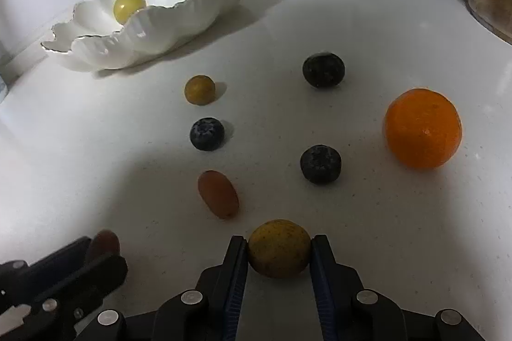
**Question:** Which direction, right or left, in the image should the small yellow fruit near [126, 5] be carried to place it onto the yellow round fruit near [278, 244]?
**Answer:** Right

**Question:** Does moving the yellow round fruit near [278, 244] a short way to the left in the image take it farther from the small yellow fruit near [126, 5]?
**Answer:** No

